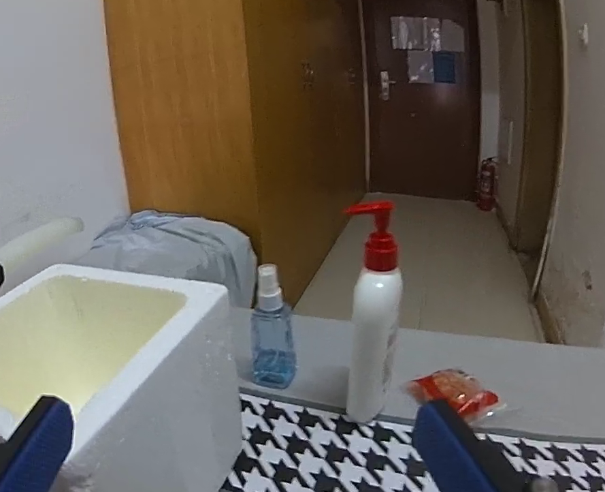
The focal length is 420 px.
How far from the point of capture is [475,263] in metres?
2.44

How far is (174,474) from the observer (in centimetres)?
22.0

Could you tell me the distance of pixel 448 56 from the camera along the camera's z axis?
323.9cm

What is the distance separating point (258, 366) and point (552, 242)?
75.40 inches

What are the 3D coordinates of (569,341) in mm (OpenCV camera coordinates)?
(1106, 354, 1419)

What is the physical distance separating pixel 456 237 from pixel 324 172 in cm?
113.5

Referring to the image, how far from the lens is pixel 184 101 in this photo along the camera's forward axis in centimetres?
140.0

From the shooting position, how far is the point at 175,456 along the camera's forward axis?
0.22 m

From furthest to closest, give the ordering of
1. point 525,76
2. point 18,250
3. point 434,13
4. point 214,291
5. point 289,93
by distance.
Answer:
1. point 434,13
2. point 525,76
3. point 289,93
4. point 214,291
5. point 18,250

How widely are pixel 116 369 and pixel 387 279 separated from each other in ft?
0.80

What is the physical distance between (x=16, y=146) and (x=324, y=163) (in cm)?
162.6

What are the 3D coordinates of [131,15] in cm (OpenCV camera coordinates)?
(-61.0, -89.3, 131.2)

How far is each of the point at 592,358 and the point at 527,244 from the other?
95.72 inches

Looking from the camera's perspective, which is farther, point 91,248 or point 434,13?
point 434,13

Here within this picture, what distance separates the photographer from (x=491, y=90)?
323.0 cm

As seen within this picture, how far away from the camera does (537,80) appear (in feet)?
7.08

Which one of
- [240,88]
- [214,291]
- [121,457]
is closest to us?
[121,457]

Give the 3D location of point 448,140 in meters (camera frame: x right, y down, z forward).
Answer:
(1.331, -0.956, 3.520)

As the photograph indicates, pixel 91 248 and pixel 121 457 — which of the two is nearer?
pixel 121 457

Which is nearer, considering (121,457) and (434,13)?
(121,457)

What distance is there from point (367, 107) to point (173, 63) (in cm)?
258.3

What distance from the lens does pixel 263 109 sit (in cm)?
145.1

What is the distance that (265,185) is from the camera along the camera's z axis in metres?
1.52
